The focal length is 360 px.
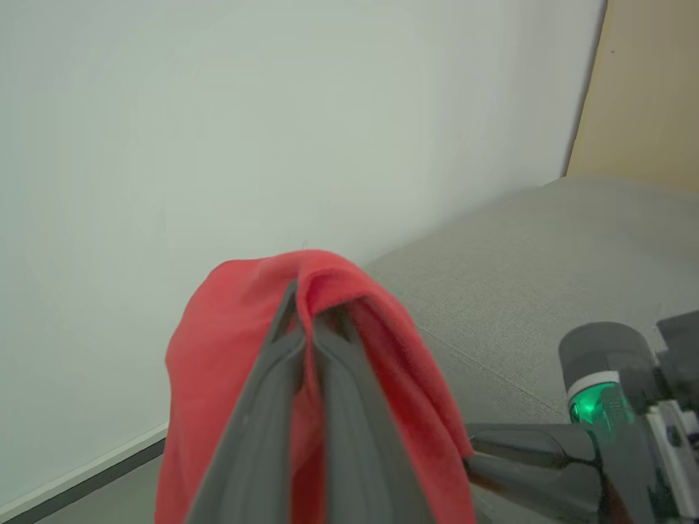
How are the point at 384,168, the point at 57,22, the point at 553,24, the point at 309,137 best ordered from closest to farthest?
the point at 57,22, the point at 309,137, the point at 384,168, the point at 553,24

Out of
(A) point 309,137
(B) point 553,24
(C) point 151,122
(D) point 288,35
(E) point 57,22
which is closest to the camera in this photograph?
(E) point 57,22

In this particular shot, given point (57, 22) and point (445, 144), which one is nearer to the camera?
point (57, 22)

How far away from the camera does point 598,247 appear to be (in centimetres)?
68.4

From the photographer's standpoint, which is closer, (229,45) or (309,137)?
(229,45)

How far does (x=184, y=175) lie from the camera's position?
52.9cm

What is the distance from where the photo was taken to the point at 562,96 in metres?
1.298

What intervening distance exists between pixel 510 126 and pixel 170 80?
1021mm

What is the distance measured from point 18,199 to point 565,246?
86.7 centimetres

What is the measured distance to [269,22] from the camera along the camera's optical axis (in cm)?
54.3

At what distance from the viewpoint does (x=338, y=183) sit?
29.79 inches

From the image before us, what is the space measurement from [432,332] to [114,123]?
53.7cm

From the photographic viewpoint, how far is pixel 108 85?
42.5cm

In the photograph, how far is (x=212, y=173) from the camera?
561 millimetres

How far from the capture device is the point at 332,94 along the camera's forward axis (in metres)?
0.670

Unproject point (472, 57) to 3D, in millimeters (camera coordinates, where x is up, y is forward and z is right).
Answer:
(496, 896, 297)

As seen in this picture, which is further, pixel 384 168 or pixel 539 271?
pixel 384 168

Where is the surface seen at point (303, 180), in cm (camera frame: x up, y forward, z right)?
(15.9, 69.2, -8.9)

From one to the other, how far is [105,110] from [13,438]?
20.34 inches

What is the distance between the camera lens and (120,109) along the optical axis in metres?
0.442

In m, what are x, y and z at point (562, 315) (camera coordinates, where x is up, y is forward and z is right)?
(-0.077, 0.527, 0.302)

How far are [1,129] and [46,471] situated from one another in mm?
546

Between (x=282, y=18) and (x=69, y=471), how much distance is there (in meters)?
0.854
